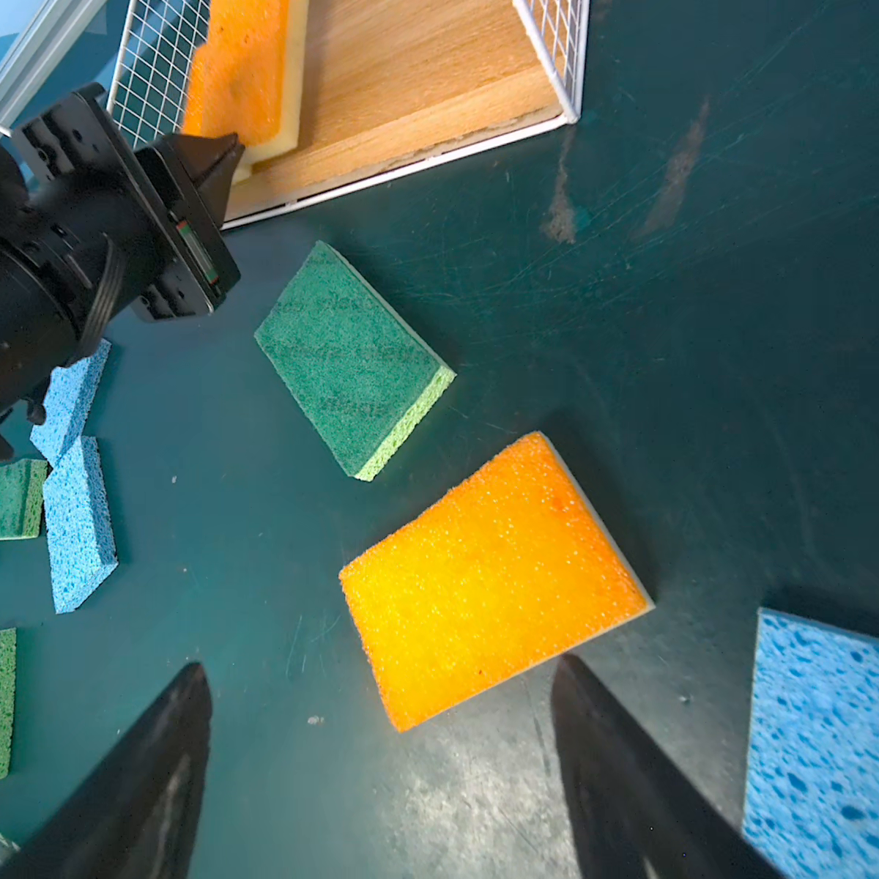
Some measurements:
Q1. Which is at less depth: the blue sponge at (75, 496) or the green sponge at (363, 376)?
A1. The green sponge is closer to the camera.

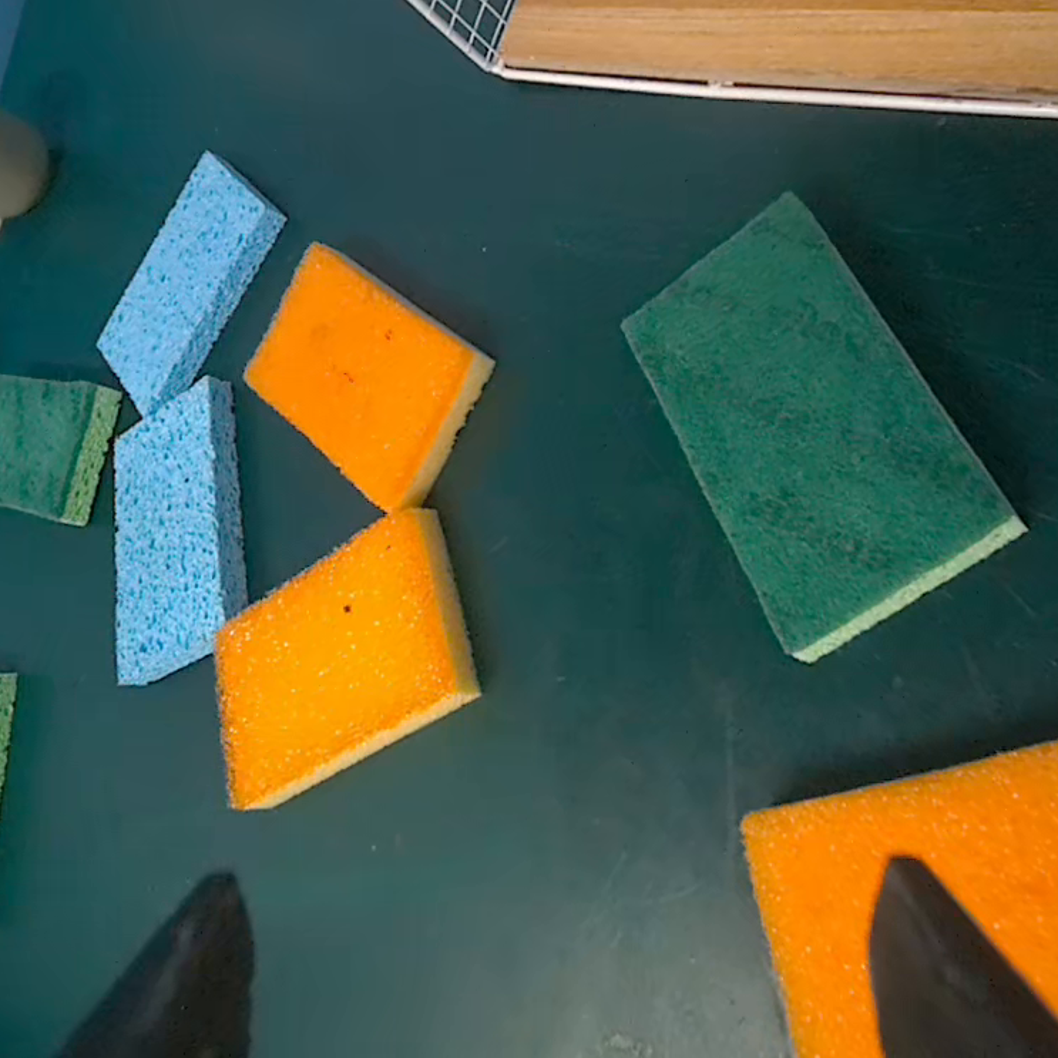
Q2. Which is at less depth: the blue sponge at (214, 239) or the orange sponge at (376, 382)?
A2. The orange sponge is closer to the camera.

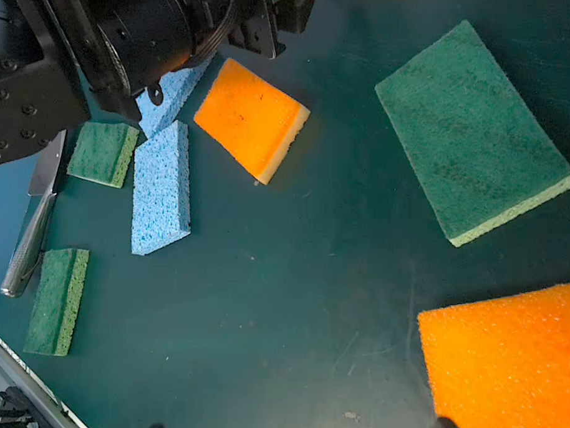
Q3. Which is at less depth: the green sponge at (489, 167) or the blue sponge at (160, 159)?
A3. The green sponge is closer to the camera.

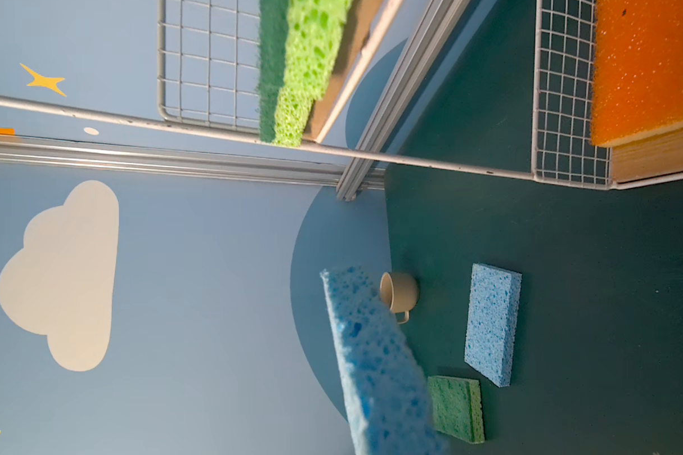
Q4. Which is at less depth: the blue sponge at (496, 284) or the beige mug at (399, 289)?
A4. The blue sponge is closer to the camera.

